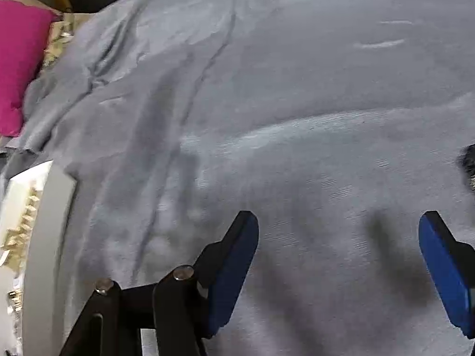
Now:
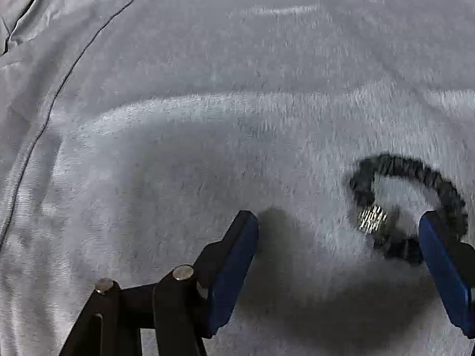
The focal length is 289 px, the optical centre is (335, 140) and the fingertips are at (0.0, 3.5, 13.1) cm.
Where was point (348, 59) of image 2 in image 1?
[438, 80]
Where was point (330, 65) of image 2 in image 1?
[426, 86]
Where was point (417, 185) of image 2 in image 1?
out of view
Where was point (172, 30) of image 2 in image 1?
[285, 65]
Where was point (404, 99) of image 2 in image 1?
out of view
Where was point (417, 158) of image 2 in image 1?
out of view
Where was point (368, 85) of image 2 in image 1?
[457, 98]
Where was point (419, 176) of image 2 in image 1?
out of view
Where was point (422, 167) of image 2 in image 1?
out of view
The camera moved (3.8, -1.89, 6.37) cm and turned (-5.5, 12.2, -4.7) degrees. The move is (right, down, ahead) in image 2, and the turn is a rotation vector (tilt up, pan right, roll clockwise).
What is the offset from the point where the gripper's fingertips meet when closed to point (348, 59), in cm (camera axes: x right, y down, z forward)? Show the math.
Match in image 1: (438, 80)
Lens distortion: too large to triangulate
Depth ≈ 19.7 cm
Right of the camera ≈ 0.9 cm
Down from the camera ≈ -5.7 cm
From the fingertips = (right, down, depth) - fingertips = (0.9, -5.7, 19.7) - (0.0, 3.5, 13.1) = (0.9, -9.2, 6.6) cm
Between the fingers? no
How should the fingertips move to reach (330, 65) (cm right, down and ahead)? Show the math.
Match in image 1: (426, 86)
Lens distortion: too large to triangulate
Depth ≈ 19.2 cm
Right of the camera = (x - centre x) × depth / focal length = (330 - 335) × 19.2 / 289 = -0.3 cm
Down from the camera = (y - centre y) × depth / focal length = (65 - 140) × 19.2 / 289 = -5.0 cm
From the fingertips = (right, down, depth) - fingertips = (-0.3, -5.0, 19.2) - (0.0, 3.5, 13.1) = (-0.3, -8.5, 6.1) cm
Between the fingers? no
